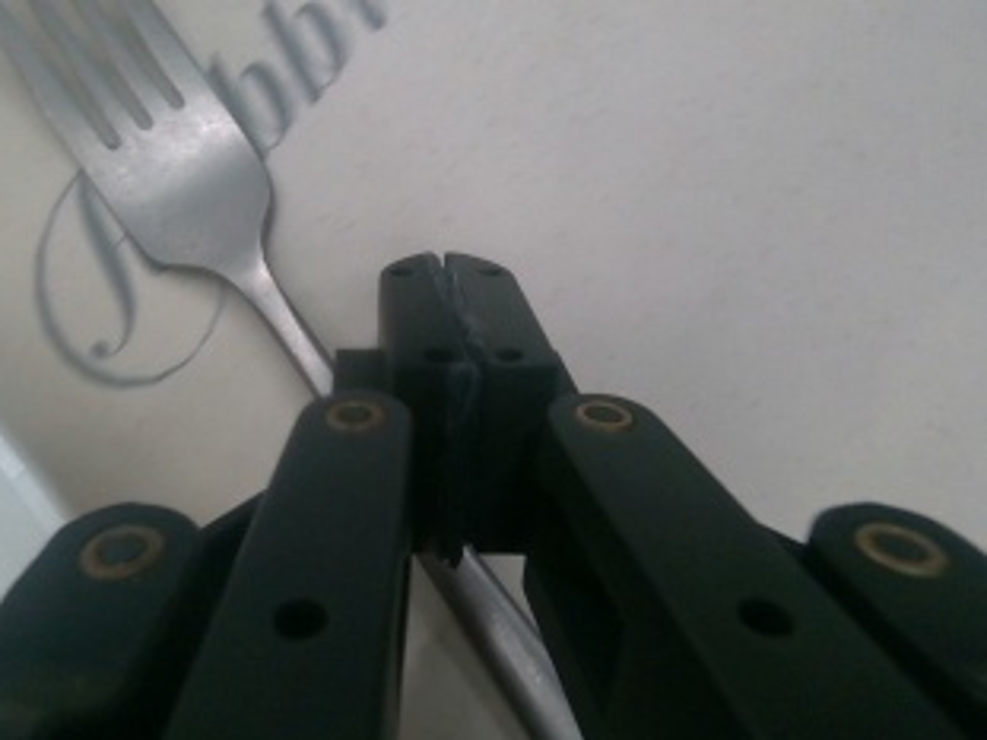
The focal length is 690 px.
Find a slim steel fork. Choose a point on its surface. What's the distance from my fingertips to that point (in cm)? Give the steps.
Where the fingertips would meet: pixel (424, 351), depth: about 10.8 cm
Slim steel fork: pixel (172, 166), depth: about 10.8 cm
Ahead = object depth - fingertip depth = 10.8 - 10.8 = 0.0 cm
Right of the fingertips: about -4.0 cm
Down from the fingertips: about -2.9 cm
Distance = sqrt(ahead^2 + right^2 + down^2) = sqrt(0.0^2 + (-4.0)^2 + (-2.9)^2) = 4.9 cm
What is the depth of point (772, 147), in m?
0.116
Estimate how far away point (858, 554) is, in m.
0.063
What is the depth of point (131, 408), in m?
0.107
